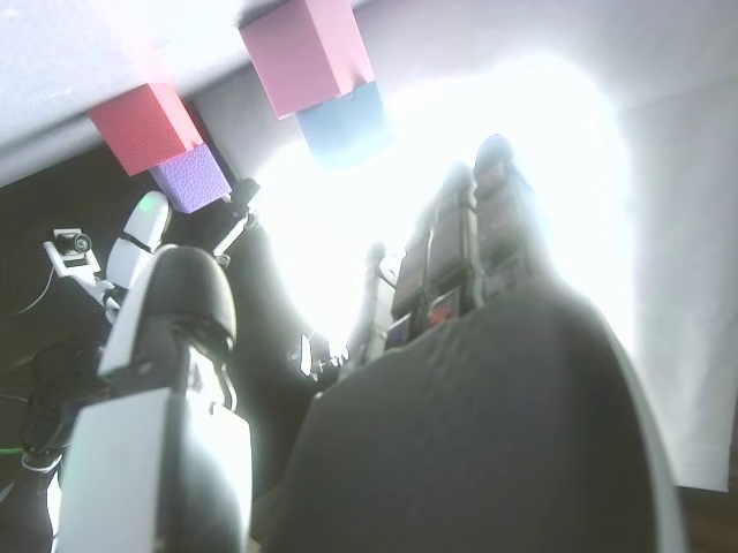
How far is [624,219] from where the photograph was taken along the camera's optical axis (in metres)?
0.452

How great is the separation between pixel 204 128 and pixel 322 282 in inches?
13.83

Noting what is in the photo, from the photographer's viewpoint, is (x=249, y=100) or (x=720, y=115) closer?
(x=720, y=115)

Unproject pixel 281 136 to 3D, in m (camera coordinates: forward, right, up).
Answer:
(0.627, -0.186, 0.261)

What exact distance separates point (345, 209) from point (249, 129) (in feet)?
0.703

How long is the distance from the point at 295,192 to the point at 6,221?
1.708 ft

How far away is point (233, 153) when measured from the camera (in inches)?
27.32

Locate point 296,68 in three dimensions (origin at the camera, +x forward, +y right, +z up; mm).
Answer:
(262, -68, 157)

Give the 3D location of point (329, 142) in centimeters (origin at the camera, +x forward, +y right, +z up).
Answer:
(29.1, -5.0, 11.7)

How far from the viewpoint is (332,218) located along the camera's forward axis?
26.22 inches

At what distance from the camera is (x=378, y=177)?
584mm

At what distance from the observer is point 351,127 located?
11.14 inches

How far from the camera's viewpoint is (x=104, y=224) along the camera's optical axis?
71.5cm

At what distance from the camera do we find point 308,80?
0.264 m

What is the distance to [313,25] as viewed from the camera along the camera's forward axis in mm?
243

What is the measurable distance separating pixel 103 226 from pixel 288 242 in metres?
0.347

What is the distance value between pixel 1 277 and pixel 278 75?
73.2 cm

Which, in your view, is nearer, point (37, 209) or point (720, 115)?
point (720, 115)

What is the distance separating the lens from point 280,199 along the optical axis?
27.52 inches

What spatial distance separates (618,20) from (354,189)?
392 millimetres
